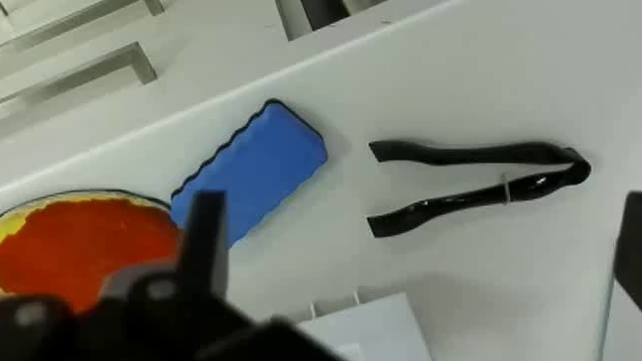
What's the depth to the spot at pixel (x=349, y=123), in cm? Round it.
49cm.

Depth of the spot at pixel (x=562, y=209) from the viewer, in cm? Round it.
56cm.

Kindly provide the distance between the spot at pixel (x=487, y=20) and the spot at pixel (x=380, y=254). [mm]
195mm.

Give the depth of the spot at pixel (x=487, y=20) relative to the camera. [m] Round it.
0.46m.

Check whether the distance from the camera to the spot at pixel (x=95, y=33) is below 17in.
No.

